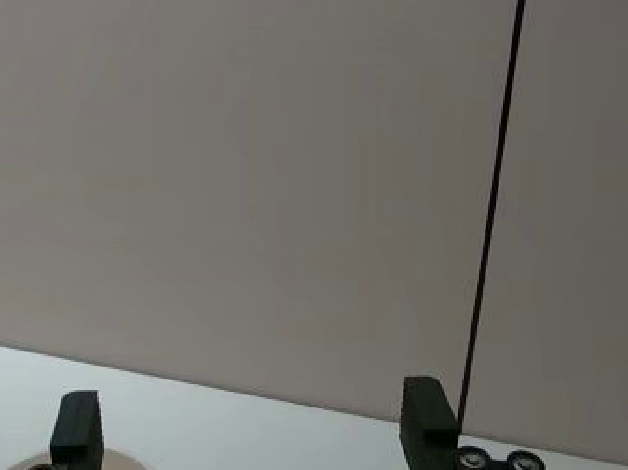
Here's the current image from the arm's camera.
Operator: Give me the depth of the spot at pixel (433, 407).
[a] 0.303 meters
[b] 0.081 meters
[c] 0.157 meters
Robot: [c]
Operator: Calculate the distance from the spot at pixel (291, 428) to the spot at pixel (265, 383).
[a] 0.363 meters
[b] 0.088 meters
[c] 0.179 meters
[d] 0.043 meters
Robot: [d]
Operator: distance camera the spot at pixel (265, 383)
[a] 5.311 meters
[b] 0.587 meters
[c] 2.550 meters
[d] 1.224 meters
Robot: [b]
